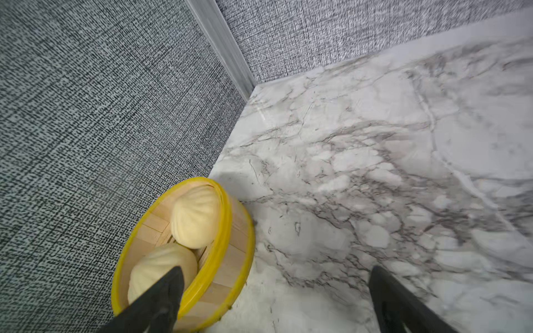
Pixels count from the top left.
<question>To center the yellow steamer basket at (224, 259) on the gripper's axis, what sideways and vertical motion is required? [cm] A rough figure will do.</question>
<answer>4 cm left, then 6 cm down</answer>
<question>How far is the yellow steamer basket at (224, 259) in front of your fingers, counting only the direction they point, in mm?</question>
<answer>55 mm</answer>
